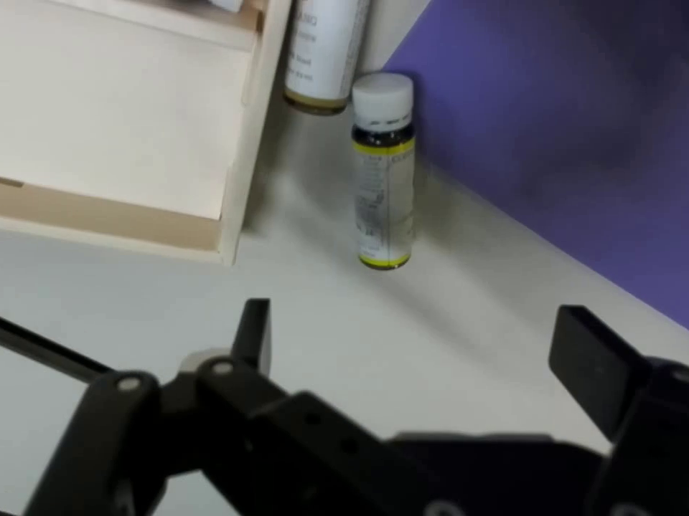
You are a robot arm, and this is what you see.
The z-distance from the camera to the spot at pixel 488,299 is 276 mm.
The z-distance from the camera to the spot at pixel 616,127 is 223 mm.
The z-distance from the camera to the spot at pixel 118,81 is 189 mm.
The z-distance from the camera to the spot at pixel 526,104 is 214 mm.
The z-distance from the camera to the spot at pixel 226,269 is 248 mm.
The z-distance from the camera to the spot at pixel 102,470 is 82 mm.
